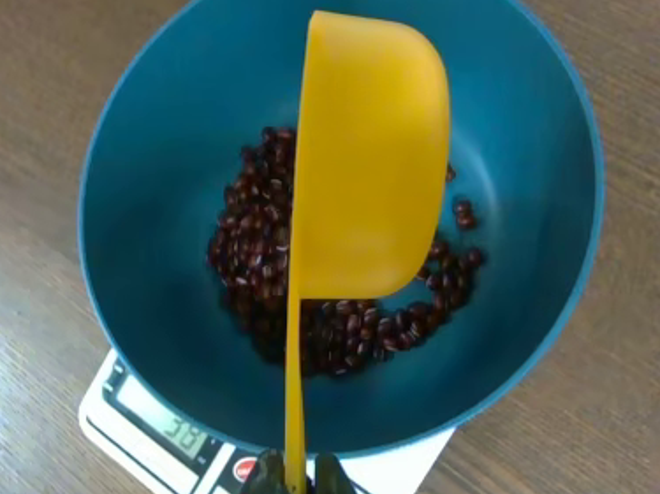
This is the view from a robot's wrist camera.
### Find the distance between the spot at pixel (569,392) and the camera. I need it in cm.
24.9

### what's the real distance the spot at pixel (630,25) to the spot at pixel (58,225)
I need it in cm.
31.3

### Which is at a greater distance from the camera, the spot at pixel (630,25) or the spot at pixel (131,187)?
spot at pixel (630,25)

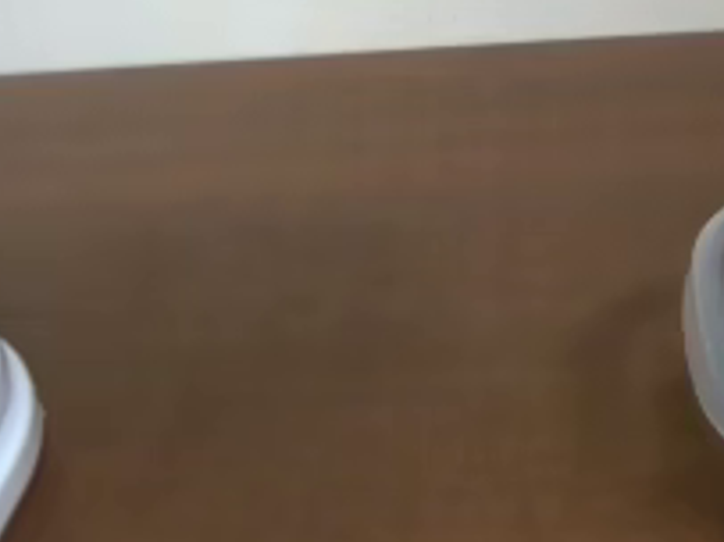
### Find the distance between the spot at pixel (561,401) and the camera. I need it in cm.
37.2

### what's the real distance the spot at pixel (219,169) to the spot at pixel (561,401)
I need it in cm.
23.1

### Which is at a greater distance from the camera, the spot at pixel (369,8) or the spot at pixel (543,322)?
spot at pixel (369,8)

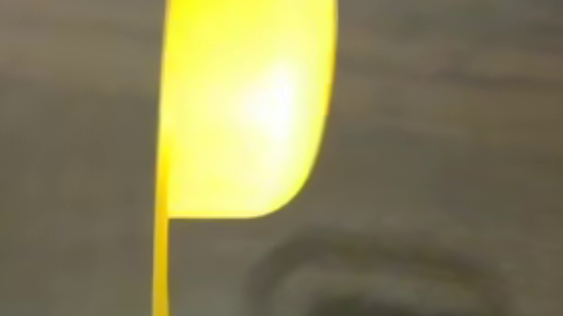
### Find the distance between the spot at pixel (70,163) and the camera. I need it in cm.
39.4

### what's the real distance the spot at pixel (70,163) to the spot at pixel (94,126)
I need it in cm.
2.9

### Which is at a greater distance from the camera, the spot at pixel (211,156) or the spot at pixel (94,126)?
spot at pixel (94,126)

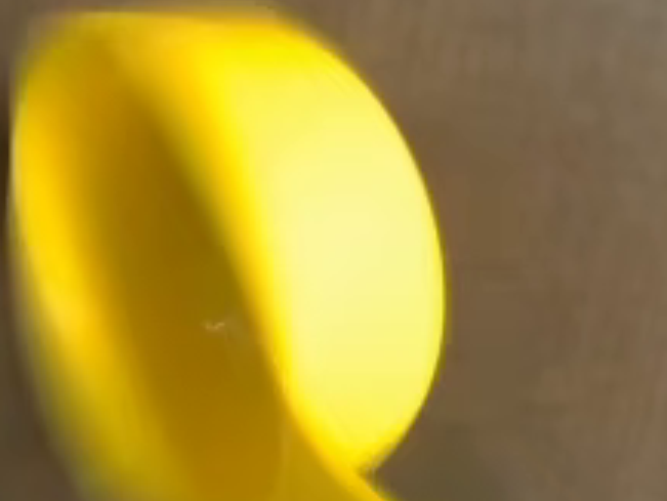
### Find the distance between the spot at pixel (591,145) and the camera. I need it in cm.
15.0

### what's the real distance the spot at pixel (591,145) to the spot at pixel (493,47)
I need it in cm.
2.1

